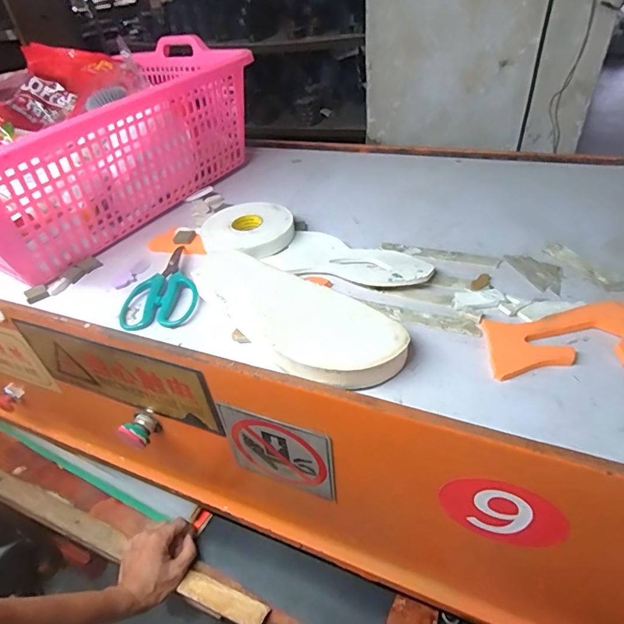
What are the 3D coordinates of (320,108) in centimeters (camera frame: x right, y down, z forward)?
(4.4, -107.3, 230.8)

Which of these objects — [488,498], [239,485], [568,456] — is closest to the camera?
[568,456]

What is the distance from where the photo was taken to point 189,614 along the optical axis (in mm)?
1357

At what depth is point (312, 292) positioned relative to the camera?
43.7 cm

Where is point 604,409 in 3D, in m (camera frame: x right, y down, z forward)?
(0.227, 0.076, 0.339)

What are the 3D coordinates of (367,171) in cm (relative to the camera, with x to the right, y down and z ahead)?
(9.0, -22.8, 71.2)

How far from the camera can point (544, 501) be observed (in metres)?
0.34

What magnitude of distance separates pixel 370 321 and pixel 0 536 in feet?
5.20

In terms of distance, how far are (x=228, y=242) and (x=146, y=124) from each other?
204 mm

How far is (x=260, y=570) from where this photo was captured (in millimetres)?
617

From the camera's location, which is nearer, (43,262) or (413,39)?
(43,262)

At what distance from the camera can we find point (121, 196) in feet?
1.95

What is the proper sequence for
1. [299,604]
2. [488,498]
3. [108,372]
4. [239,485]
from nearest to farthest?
1. [488,498]
2. [108,372]
3. [299,604]
4. [239,485]

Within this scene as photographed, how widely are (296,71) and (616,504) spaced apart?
2.63 meters

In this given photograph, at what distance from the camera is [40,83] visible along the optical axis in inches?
25.82

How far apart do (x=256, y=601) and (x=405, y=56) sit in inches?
54.31

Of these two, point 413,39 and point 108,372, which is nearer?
point 108,372

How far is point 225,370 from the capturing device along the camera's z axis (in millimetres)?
397

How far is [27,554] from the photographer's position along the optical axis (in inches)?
54.93

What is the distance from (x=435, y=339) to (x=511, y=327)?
0.232 feet

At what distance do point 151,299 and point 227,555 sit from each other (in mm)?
411

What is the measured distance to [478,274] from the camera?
0.48m

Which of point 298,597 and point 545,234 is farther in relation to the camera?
point 298,597
